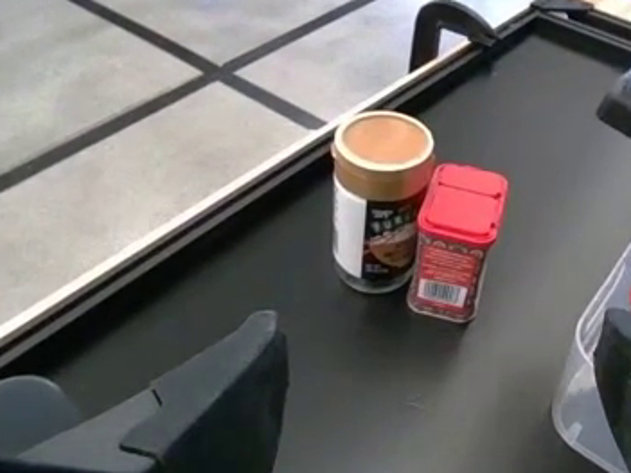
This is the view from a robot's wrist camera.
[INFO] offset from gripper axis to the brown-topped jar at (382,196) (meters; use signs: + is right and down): -0.014, 0.042
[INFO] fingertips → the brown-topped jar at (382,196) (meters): 0.267
